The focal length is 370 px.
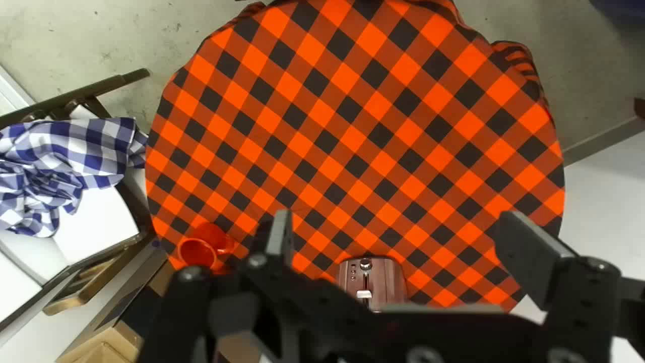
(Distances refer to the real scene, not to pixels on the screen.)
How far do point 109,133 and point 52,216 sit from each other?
0.379m

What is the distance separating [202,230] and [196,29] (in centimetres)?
94.2

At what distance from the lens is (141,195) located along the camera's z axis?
120.1cm

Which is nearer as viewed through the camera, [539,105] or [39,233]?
[539,105]

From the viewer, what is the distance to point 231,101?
29.42 inches

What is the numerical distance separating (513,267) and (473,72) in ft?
1.934

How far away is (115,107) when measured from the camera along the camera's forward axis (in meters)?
1.641

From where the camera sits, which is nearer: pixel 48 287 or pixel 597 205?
pixel 597 205

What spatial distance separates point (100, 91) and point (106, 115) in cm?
9.3

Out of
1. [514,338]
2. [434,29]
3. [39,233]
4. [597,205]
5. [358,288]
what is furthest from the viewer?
[39,233]

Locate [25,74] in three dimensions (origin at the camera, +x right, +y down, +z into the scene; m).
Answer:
(-1.312, -0.475, 1.633)

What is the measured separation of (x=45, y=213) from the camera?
3.939ft

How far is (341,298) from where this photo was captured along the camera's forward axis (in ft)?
0.305

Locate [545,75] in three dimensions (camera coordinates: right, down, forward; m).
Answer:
(0.790, -0.379, 1.310)

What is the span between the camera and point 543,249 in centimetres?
12.7

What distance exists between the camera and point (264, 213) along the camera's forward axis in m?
0.851

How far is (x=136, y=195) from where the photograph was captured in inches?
46.56

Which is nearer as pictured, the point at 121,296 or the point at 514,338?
the point at 514,338

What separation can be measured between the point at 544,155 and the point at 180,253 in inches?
30.85

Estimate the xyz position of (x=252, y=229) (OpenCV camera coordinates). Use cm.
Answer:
(-16.6, 11.2, 87.6)

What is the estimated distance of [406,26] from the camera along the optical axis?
2.089ft

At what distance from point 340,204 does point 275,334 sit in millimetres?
695

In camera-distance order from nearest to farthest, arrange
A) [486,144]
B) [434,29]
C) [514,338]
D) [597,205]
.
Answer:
1. [514,338]
2. [434,29]
3. [486,144]
4. [597,205]
